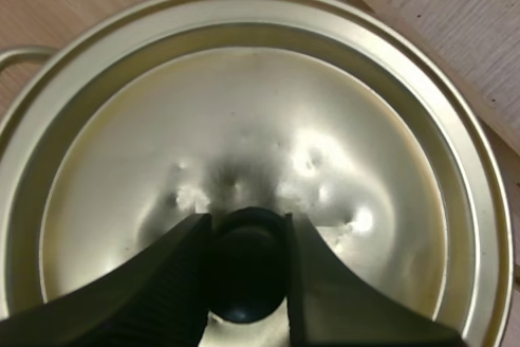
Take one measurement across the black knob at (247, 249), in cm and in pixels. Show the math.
Physical size: about 3.4 cm
Edge pixels: (247, 208), (247, 323)
Apparent size = 323 - 208 = 115 px
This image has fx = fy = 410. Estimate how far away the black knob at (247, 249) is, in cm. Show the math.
Depth = focal length * physical size / apparent size = 410 * 3.4 / 115 = 12.1 cm
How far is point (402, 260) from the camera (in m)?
0.143
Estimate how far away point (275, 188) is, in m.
0.143
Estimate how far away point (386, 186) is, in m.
0.144
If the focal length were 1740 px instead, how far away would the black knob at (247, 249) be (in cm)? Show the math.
Depth = focal length * physical size / apparent size = 1740 * 3.4 / 115 = 51.4 cm
